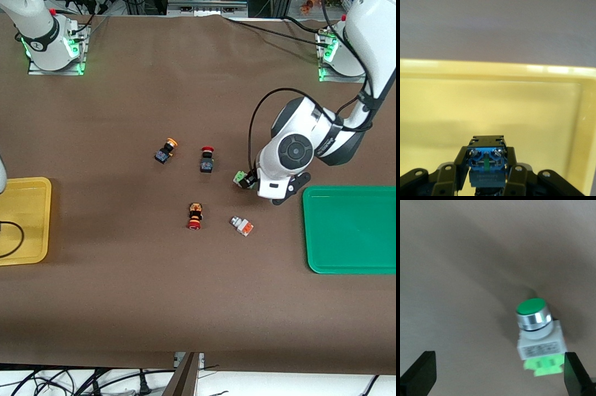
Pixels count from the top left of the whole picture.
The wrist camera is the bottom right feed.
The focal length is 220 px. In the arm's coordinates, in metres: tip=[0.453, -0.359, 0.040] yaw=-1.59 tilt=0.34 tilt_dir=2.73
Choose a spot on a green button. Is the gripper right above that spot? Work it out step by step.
Green button: pixel (536, 336)
Where the gripper would land: (510, 320)
Gap right in the image ≈ 0.026 m
Gap up in the image ≈ 0.001 m
Image right, in the arm's axes = (cos(yaw), sin(yaw)) = (cos(-1.59), sin(-1.59)) = (-0.019, -1.000)
Image up, in the arm's axes = (-sin(yaw), cos(yaw)) = (1.000, -0.019)
Move = gap right × image right + gap up × image up = 0.026 × (-0.019, -1.000) + 0.001 × (1.000, -0.019) = (0.001, -0.026) m
Target = tip + move = (0.453, -0.359) + (0.001, -0.026) = (0.454, -0.385) m
Length of the move = √(0.001² + (-0.026)²) = 0.026 m
Lined up (within 0.02 m)? 0.026 ≥ 0.02, so no
